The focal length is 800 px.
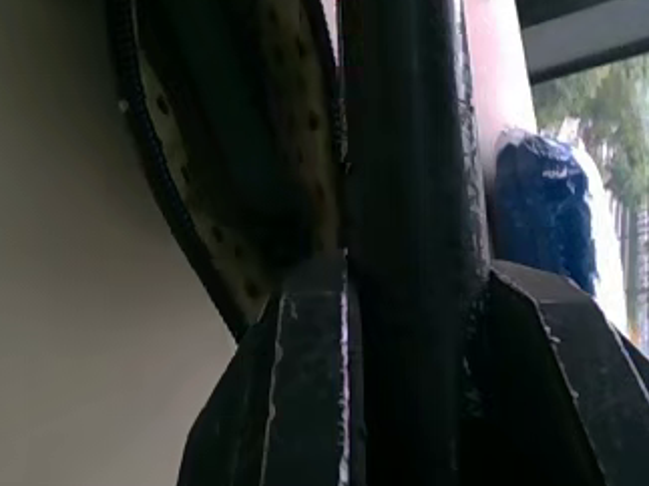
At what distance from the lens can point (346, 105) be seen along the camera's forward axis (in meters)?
0.104

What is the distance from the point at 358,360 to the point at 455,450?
0.013m

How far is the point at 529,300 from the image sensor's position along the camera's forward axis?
7.9cm

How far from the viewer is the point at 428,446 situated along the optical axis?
0.075 metres

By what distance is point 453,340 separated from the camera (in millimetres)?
81

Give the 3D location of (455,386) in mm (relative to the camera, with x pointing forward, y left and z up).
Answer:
(78, -13, -14)

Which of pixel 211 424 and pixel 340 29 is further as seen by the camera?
pixel 340 29

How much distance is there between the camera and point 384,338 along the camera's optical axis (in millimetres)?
83

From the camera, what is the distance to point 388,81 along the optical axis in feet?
0.326

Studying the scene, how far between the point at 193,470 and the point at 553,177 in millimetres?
378

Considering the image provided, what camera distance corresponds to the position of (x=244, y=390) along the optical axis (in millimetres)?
70

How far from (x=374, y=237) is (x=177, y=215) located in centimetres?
6.5

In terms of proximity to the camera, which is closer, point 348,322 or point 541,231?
point 348,322

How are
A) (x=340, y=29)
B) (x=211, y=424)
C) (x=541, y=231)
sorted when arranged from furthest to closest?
(x=541, y=231) → (x=340, y=29) → (x=211, y=424)

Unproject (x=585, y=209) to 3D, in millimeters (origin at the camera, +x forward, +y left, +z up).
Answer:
(408, -136, 17)

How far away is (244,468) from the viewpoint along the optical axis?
0.062 meters

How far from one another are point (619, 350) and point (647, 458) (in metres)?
0.012

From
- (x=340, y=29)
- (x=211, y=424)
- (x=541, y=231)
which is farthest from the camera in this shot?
(x=541, y=231)

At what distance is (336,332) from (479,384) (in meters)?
0.016

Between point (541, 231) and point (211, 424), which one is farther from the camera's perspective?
point (541, 231)

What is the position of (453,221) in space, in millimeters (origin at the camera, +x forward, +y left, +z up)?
(90, -15, 2)

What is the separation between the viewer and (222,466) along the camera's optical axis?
64 millimetres
